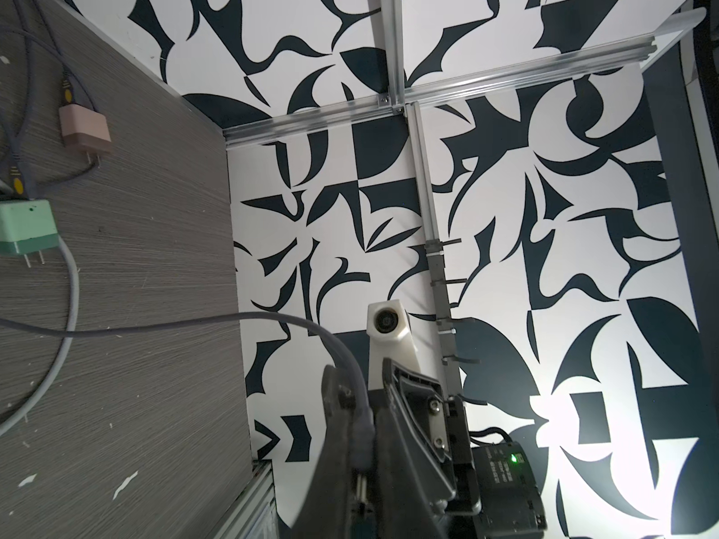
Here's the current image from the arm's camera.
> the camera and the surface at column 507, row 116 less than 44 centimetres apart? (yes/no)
no
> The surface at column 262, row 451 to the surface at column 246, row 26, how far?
around 81.2 centimetres
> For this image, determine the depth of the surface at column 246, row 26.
around 47.5 centimetres
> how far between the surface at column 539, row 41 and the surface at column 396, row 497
around 78.2 centimetres
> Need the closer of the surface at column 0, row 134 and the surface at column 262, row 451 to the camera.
the surface at column 0, row 134
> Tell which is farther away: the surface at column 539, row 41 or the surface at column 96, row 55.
the surface at column 539, row 41
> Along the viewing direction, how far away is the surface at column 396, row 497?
around 6.3 centimetres
